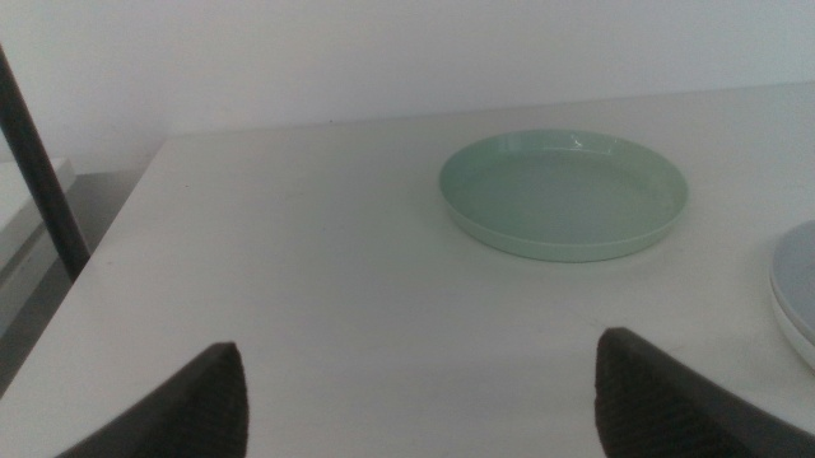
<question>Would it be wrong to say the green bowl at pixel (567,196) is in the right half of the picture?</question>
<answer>No.</answer>
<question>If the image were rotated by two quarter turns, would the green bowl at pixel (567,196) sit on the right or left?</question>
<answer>Left.</answer>
